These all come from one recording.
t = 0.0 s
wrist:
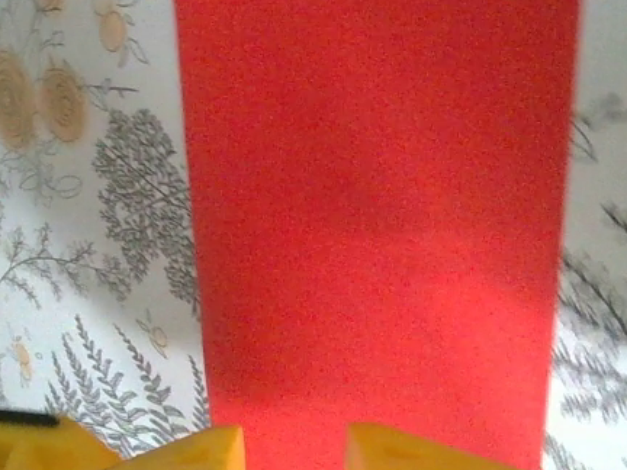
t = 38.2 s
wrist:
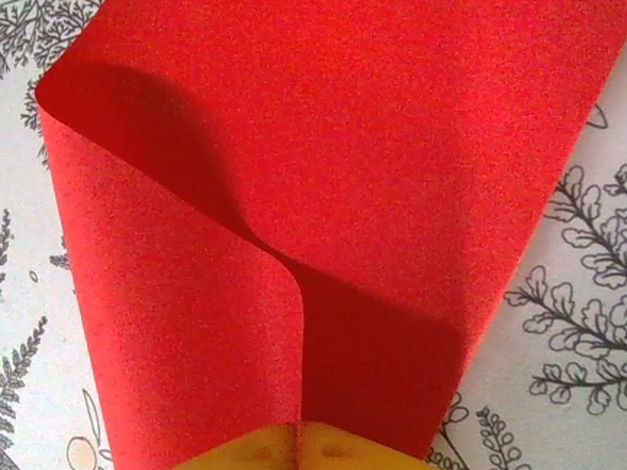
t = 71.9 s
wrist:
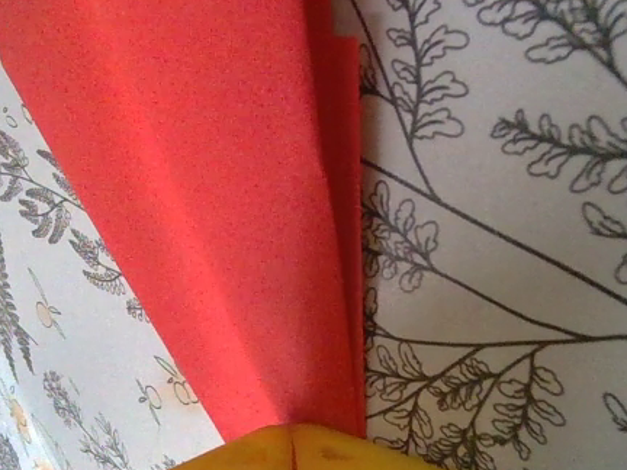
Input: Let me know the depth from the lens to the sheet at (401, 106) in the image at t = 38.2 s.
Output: 8.9 cm.
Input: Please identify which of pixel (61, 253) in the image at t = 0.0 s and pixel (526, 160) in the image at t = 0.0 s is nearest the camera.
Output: Pixel (526, 160) in the image at t = 0.0 s.
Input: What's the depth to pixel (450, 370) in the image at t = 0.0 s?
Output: 12.9 cm.
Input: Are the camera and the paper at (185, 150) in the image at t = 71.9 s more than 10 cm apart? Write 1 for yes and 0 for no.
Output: 0
